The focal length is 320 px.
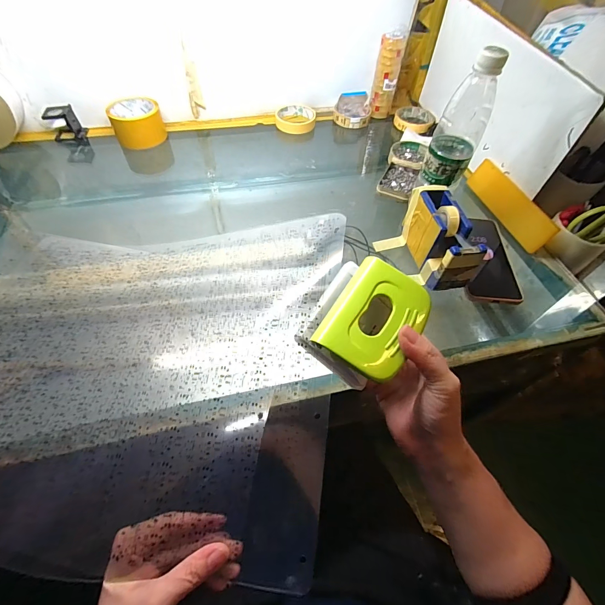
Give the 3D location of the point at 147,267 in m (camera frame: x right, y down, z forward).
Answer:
(-0.208, -0.047, 0.433)

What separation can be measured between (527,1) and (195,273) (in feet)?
2.86

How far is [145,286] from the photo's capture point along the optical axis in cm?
41.3

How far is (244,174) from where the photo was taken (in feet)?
2.77

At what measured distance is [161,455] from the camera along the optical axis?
10.46 inches

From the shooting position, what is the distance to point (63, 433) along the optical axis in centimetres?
31.9

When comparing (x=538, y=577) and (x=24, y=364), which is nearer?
(x=538, y=577)

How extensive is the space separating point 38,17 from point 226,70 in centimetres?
32.4

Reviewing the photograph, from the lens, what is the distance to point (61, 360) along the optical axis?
37.0 centimetres

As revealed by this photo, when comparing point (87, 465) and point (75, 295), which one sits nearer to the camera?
point (87, 465)

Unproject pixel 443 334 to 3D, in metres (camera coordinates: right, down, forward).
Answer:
(0.265, 0.059, 0.607)

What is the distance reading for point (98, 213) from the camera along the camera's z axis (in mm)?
844

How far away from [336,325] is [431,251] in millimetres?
245

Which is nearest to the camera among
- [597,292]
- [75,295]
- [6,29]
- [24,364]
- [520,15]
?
[24,364]

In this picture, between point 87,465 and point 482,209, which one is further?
point 482,209

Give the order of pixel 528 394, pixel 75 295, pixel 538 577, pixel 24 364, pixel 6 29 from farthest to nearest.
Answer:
1. pixel 528 394
2. pixel 6 29
3. pixel 75 295
4. pixel 24 364
5. pixel 538 577

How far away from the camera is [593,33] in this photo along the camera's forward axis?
469 mm

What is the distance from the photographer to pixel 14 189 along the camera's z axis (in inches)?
29.88

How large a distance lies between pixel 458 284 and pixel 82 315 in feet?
1.60

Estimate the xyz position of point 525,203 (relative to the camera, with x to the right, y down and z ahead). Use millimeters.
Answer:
(354, -157, 512)

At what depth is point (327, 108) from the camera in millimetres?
749

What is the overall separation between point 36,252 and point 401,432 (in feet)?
1.75

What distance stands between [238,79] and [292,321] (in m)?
0.63
